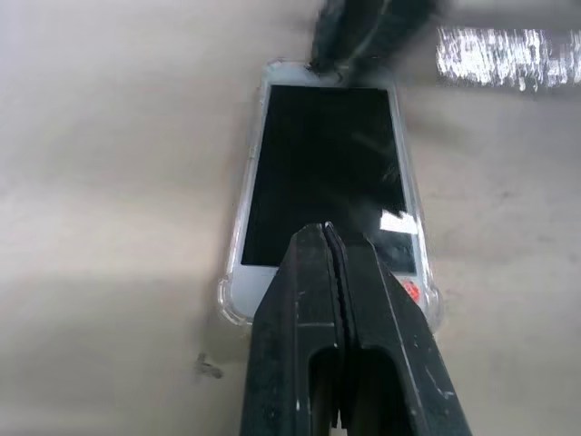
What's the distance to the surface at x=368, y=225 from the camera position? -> ~0.112 m
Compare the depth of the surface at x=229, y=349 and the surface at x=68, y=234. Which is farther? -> the surface at x=68, y=234
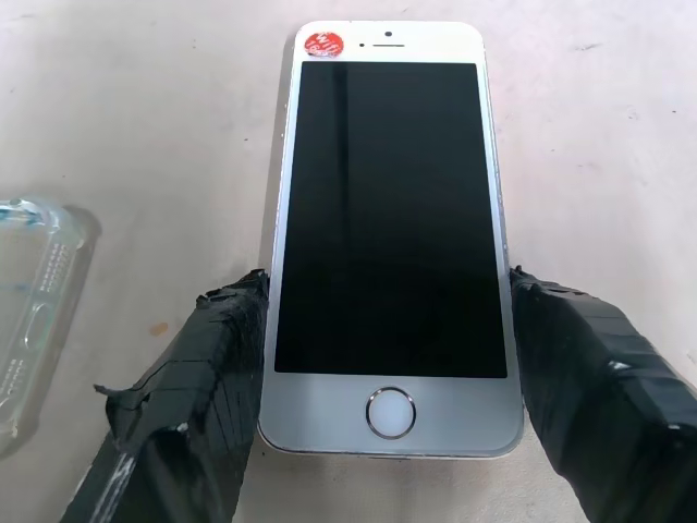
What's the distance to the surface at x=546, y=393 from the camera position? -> ~0.079 m
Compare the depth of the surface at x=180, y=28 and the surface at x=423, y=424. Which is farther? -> the surface at x=180, y=28
